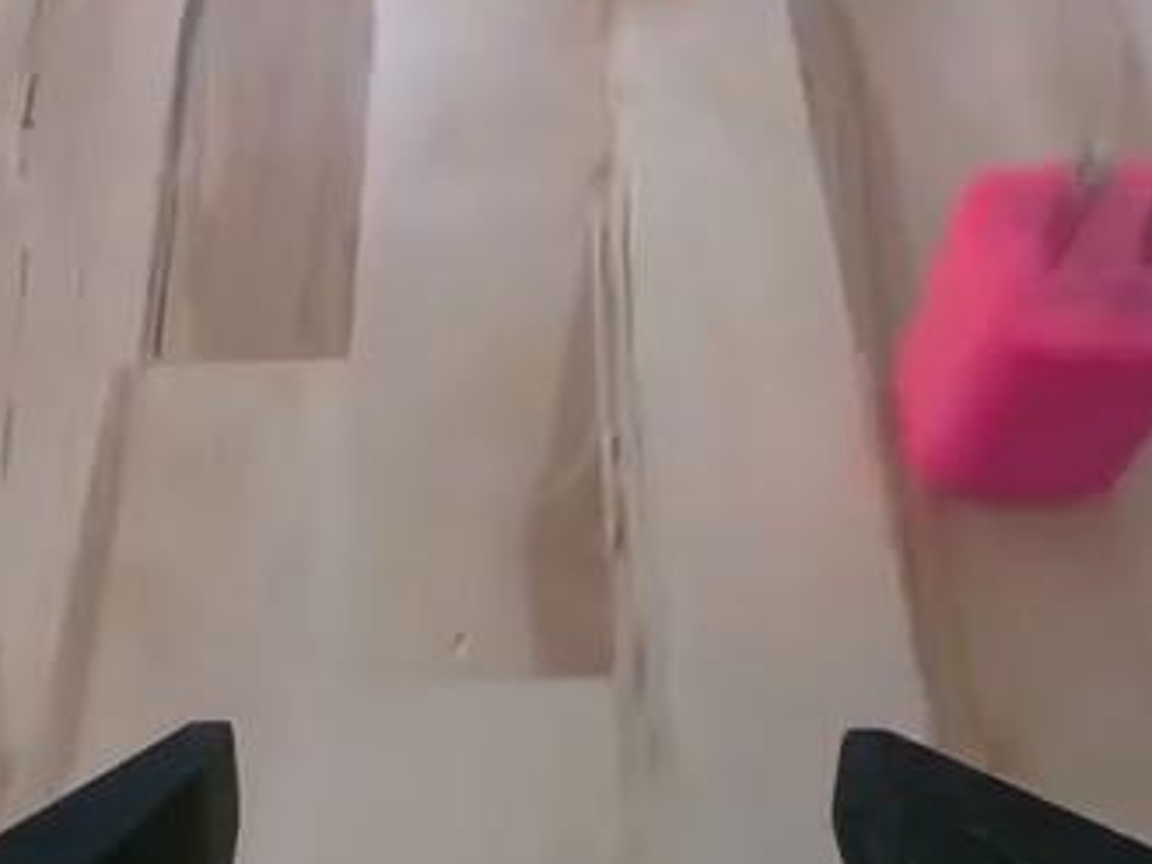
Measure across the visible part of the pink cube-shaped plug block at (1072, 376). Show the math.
Real size ~ 4.9 cm
Edges: (1052, 166), (1085, 497)
Size in the image = sqrt((1085 - 1052)**2 + (497 - 166)**2) = 333 px
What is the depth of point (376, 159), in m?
0.23
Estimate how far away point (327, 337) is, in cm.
20.8
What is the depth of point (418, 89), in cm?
23.8
